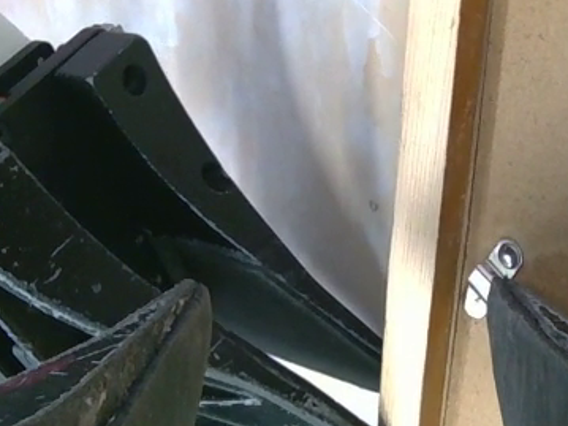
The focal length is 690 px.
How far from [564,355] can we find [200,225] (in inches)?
4.34

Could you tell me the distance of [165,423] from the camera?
11.7 cm

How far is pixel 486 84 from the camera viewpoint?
0.137 meters

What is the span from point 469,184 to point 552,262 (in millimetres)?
25

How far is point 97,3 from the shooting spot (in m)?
0.341

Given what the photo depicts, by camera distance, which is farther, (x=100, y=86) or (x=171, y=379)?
(x=100, y=86)

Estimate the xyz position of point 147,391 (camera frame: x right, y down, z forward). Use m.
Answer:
(-0.020, 0.027, 0.107)

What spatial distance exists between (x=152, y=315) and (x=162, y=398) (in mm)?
15

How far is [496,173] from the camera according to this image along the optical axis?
140 mm

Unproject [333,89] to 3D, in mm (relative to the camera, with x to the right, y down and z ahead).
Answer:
(15, -36, 198)

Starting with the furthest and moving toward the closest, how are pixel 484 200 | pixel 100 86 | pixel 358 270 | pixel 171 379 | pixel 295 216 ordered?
1. pixel 295 216
2. pixel 358 270
3. pixel 100 86
4. pixel 484 200
5. pixel 171 379

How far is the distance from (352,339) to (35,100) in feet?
0.325

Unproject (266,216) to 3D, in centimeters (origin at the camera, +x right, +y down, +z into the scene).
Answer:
(-0.5, 0.1, 24.5)

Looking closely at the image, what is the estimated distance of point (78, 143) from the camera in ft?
0.581

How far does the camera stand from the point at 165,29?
28.2cm

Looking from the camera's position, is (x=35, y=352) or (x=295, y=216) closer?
(x=35, y=352)

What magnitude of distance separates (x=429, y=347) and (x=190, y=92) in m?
0.158

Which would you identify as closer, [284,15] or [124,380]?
[124,380]

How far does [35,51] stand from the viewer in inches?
7.05

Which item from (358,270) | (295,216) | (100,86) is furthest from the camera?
(295,216)

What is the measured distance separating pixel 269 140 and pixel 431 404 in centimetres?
10.6

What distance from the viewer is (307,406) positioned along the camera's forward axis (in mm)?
170

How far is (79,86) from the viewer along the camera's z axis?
167 mm
